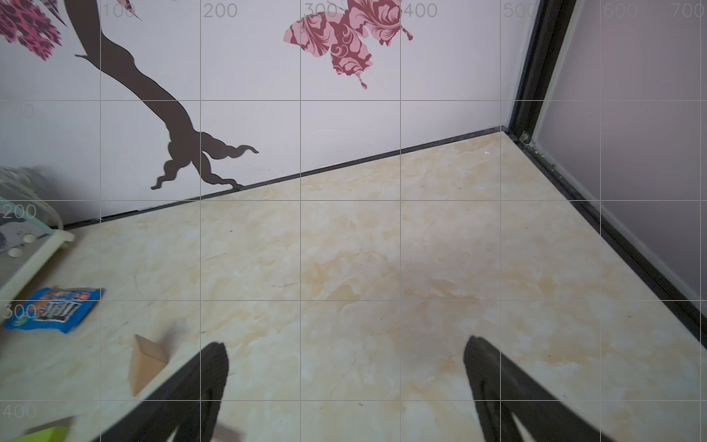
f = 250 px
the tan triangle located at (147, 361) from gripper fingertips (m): 0.301
